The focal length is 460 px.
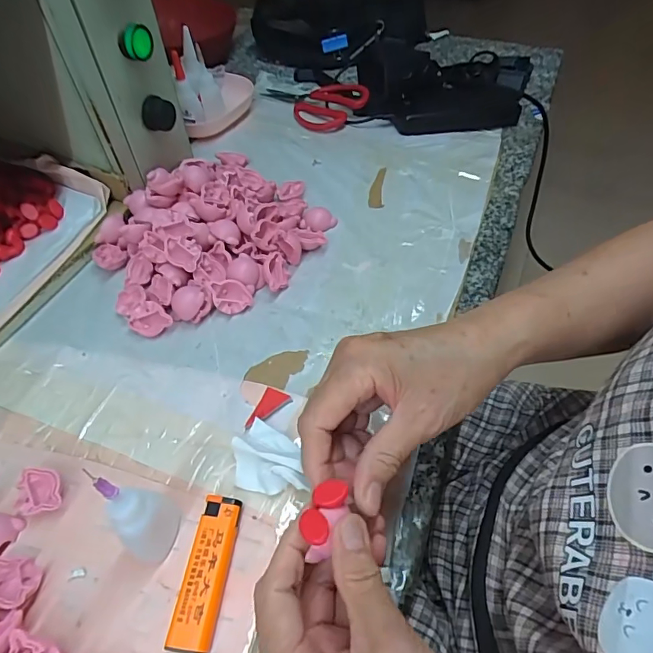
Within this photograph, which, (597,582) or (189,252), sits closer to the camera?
(597,582)

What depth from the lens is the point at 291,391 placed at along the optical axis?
347mm

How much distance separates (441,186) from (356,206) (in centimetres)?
9.8

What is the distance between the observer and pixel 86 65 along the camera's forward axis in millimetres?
382

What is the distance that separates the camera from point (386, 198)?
486 mm

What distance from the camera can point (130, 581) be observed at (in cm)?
27.3

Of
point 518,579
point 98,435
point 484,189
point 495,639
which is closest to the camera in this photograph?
point 518,579

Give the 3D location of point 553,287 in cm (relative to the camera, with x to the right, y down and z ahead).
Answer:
(14.0, -2.4, 28.3)

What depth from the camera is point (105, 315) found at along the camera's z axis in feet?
1.306

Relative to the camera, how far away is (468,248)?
0.443 metres

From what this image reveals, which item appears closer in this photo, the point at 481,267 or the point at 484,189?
the point at 481,267

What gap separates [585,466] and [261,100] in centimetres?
63.1

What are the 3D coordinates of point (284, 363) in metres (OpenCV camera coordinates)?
(-0.034, 0.029, 0.365)

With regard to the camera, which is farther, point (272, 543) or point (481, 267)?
point (481, 267)

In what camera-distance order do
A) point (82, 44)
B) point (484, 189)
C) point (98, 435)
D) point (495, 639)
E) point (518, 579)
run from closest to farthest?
point (518, 579)
point (495, 639)
point (98, 435)
point (82, 44)
point (484, 189)

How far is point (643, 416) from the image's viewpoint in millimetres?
206

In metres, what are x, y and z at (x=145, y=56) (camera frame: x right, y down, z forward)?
(-0.162, -0.241, 0.410)

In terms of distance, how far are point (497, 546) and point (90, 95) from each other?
0.480m

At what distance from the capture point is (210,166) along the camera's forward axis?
1.713ft

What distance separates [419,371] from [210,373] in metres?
0.188

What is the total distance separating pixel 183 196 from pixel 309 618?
379 mm

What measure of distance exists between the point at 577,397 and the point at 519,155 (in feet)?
0.990

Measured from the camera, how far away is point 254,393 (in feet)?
1.137
